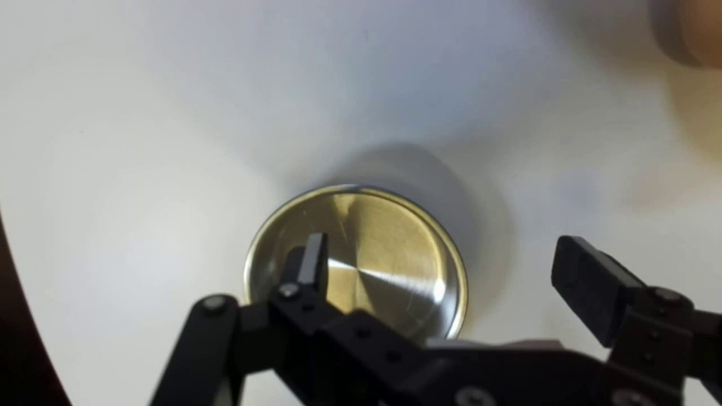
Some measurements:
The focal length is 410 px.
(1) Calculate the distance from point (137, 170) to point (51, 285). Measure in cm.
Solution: Roughly 9.2 centimetres in a straight line.
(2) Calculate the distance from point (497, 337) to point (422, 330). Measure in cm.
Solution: Roughly 4.3 centimetres in a straight line.
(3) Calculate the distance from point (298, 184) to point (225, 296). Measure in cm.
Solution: Roughly 9.8 centimetres in a straight line.
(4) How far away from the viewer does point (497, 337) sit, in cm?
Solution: 21.2 centimetres from the camera.
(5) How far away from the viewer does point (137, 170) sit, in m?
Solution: 0.210 metres from the camera.
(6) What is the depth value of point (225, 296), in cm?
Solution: About 11.1 centimetres.
